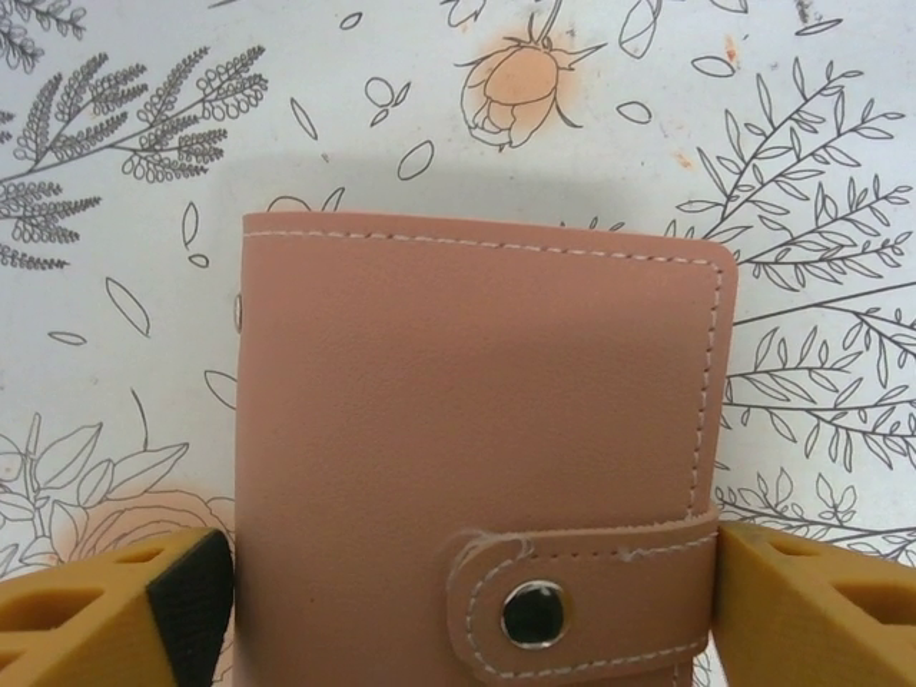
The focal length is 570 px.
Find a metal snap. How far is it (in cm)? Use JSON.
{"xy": [533, 616], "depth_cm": 6.9}
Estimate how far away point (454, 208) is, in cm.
10.3
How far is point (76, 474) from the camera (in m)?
0.110
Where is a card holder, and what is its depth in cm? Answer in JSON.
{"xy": [473, 431], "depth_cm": 6.9}
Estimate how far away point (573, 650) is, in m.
0.072
